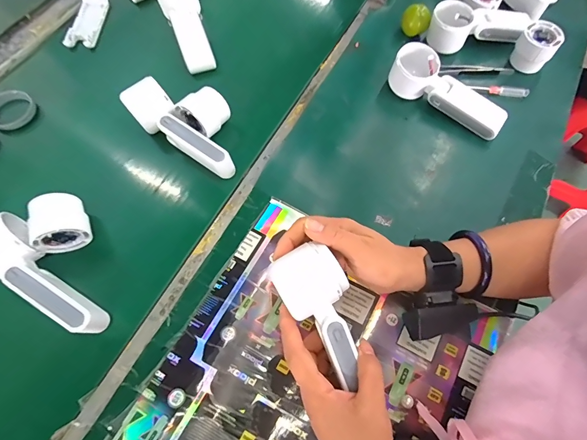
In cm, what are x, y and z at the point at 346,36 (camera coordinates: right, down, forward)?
(8.6, -28.8, 52.9)

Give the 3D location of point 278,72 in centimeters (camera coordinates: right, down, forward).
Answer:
(-2.6, -31.0, 72.7)

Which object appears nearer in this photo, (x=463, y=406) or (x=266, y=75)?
(x=463, y=406)

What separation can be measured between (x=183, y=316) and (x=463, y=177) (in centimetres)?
37.6

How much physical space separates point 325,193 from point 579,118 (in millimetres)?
872

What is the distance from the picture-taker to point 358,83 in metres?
0.495

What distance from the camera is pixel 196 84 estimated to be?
20.90 inches

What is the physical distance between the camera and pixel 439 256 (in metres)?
0.310

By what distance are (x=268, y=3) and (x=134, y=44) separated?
0.263 meters

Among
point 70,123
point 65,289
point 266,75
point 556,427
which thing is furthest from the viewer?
point 266,75

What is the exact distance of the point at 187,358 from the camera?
352mm

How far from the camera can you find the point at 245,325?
0.366 meters

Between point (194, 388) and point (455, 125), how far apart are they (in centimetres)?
45.1

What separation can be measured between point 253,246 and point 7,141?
0.373 meters

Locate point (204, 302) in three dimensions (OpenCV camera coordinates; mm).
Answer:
(-92, 88, 375)

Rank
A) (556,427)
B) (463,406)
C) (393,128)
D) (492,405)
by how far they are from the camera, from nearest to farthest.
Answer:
1. (556,427)
2. (492,405)
3. (463,406)
4. (393,128)

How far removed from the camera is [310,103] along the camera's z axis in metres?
0.479

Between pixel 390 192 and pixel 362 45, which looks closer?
pixel 390 192

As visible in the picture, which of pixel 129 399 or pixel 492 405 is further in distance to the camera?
pixel 129 399

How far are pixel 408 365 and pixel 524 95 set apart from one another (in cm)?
41.2

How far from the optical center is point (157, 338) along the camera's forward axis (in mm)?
364

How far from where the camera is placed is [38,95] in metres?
0.522

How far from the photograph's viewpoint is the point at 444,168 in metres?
0.427
